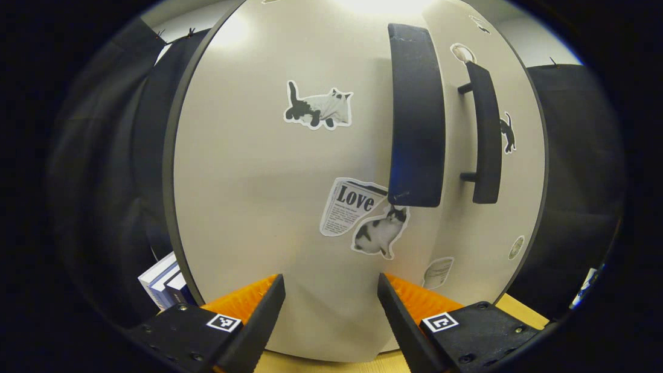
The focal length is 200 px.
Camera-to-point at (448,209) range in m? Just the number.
0.153
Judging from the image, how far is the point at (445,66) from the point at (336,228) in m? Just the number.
0.208
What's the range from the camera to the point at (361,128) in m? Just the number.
0.140
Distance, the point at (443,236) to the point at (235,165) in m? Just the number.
0.198
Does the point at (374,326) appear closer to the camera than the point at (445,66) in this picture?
no
